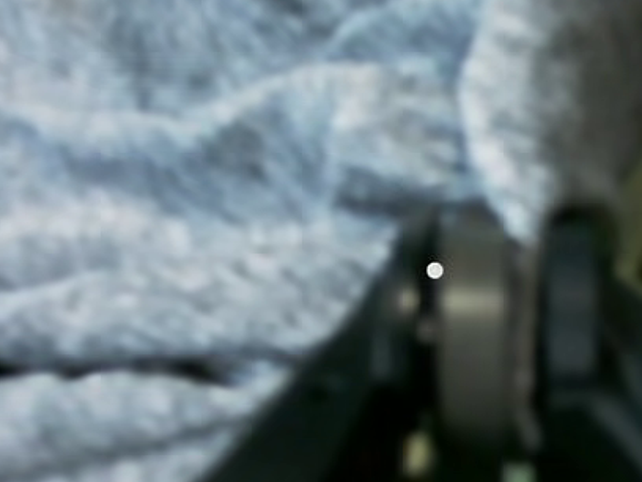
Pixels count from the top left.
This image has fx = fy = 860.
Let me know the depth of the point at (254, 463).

7.7 centimetres

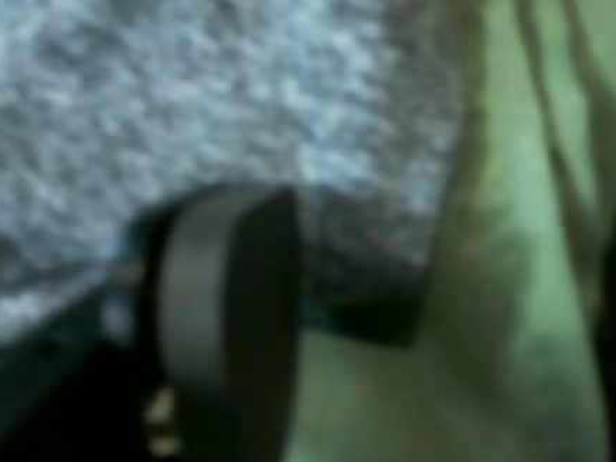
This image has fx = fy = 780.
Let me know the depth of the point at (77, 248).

13.6 centimetres

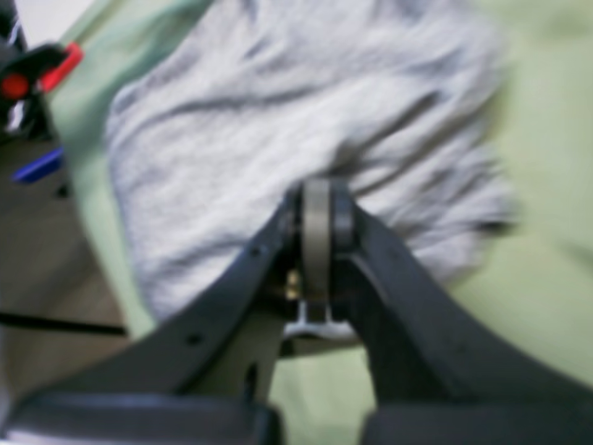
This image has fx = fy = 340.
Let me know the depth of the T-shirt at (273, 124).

23.0 centimetres

